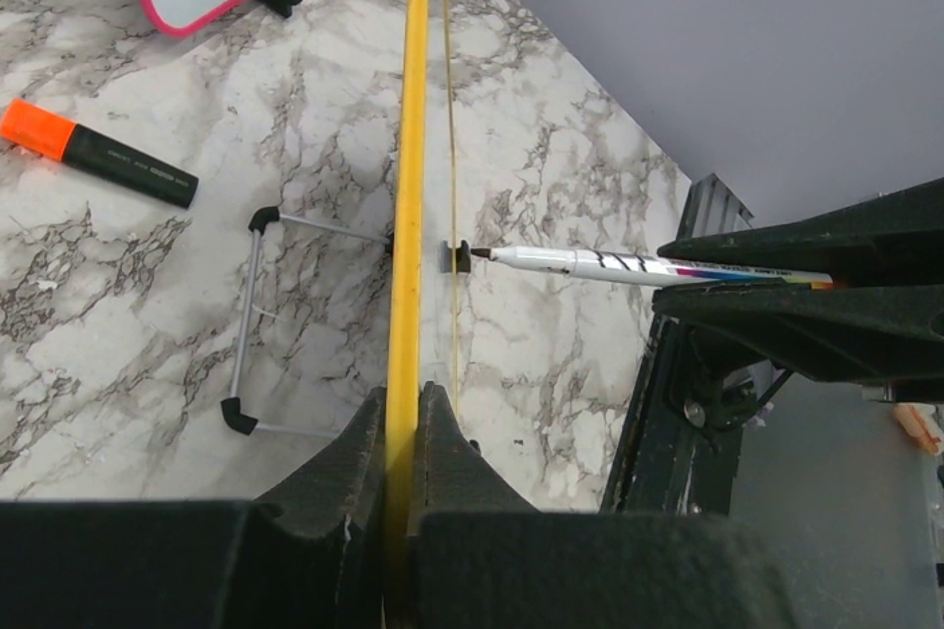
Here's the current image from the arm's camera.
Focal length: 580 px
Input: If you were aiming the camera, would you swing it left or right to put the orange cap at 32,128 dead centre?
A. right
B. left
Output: B
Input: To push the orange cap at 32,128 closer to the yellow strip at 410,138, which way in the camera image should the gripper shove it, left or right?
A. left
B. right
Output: B
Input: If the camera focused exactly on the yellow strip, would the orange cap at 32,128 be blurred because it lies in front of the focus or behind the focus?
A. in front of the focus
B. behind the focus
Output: B
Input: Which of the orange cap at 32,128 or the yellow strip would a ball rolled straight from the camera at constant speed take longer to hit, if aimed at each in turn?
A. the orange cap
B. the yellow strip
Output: A
